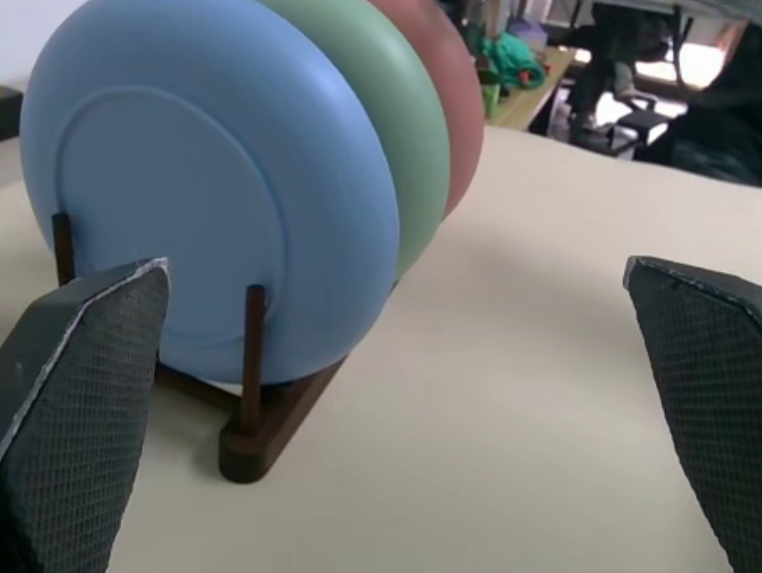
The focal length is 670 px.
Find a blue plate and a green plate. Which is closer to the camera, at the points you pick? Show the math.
Blue plate: pixel (197, 136), depth: about 24.7 cm
Green plate: pixel (361, 42), depth: about 28.5 cm
Depths: 24.7 < 28.5
Answer: blue plate
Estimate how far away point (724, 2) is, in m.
0.340
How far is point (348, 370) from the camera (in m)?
0.351
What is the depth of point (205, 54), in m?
0.237
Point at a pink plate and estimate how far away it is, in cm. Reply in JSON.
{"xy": [401, 2], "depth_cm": 33.8}
